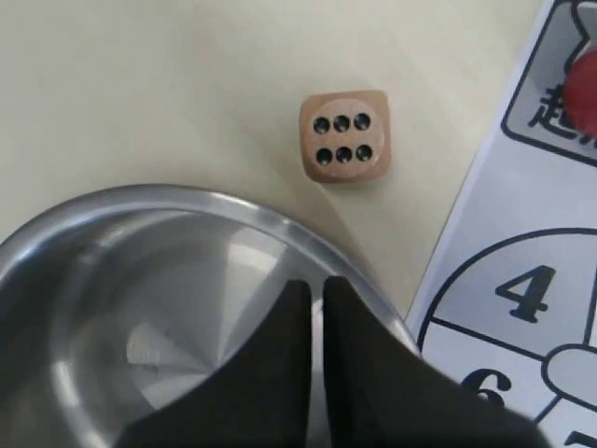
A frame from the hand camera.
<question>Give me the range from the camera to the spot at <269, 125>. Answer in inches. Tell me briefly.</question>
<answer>It's 7.1 in away.</answer>
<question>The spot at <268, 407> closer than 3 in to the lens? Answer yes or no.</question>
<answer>Yes.</answer>
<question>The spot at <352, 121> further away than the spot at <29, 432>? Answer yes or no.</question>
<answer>No.</answer>
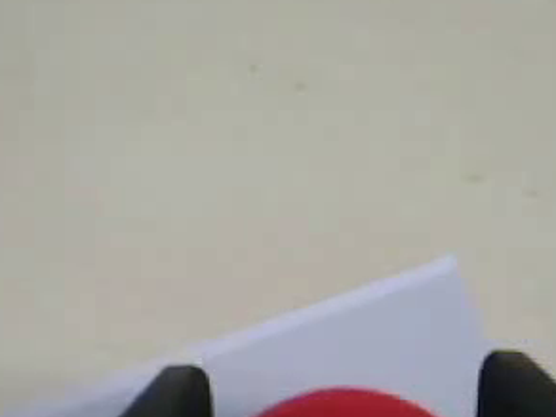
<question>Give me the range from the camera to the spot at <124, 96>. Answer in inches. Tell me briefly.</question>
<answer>It's 8.5 in away.</answer>
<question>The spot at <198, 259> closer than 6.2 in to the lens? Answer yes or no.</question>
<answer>No.</answer>
